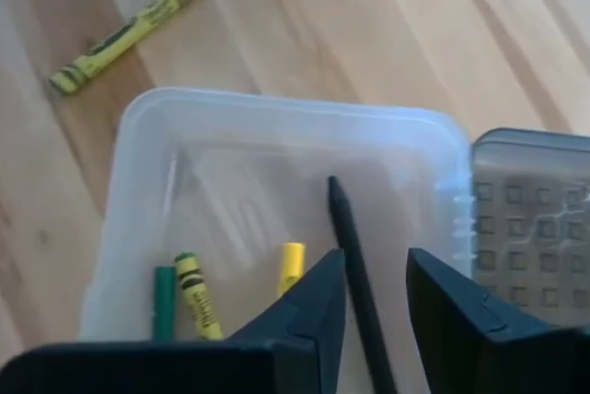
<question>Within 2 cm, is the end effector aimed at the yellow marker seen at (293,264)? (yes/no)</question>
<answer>No</answer>
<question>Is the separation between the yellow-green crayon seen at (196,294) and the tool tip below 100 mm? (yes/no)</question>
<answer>Yes</answer>
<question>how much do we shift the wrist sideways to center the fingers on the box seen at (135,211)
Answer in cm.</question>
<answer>Probably 9.7 cm to the left.</answer>
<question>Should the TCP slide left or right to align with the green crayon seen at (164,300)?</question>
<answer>The green crayon seen at (164,300)? left.</answer>
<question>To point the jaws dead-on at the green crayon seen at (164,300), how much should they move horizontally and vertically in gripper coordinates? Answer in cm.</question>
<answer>The sideways and vertical offset from the gripper's axis to the green crayon seen at (164,300) is 8.2 cm to the left and 3.4 cm down.</answer>
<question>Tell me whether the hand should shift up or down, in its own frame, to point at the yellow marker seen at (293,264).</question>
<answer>To aim directly at the yellow marker seen at (293,264), the end effector must shift, in its own frame, down.</answer>
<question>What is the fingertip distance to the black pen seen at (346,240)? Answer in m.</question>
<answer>The fingertips are 0.055 m from the black pen seen at (346,240).</answer>
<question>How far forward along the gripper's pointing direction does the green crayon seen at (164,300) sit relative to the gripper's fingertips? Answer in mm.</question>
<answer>About 27 mm, forward only.</answer>
